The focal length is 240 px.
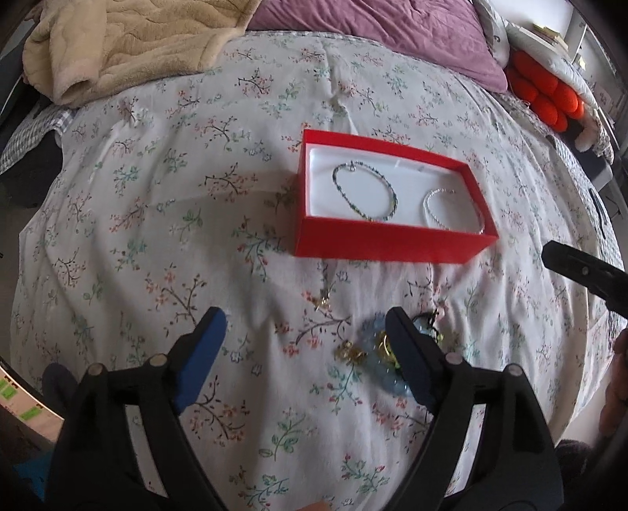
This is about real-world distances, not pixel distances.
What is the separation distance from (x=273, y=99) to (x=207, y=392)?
352mm

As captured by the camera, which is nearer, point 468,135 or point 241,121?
point 241,121

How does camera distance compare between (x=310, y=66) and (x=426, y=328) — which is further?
(x=310, y=66)

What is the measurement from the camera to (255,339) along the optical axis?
16.6 centimetres

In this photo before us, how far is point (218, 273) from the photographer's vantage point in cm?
18.5

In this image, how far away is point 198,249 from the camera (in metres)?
0.192

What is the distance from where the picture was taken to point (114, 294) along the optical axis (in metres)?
0.168

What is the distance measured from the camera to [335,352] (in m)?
0.169

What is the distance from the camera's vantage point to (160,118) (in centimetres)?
28.7

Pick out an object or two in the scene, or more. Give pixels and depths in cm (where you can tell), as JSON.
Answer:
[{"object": "dark beaded bracelet", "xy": [364, 188]}, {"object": "gold charm", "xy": [323, 300], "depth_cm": 18.3}, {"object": "silver bracelet", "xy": [451, 208]}, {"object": "red box", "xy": [388, 239], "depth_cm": 17.2}]

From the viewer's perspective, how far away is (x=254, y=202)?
20.8 cm

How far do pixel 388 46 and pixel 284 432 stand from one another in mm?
736

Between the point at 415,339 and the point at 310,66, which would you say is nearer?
the point at 415,339

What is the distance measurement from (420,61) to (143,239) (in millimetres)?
640

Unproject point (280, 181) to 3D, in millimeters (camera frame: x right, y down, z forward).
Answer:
(-22, -64, 227)

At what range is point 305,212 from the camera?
0.491 ft

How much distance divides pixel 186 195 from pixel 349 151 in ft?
0.523

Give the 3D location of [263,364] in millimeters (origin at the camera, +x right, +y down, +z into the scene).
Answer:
(-29, 83, 157)
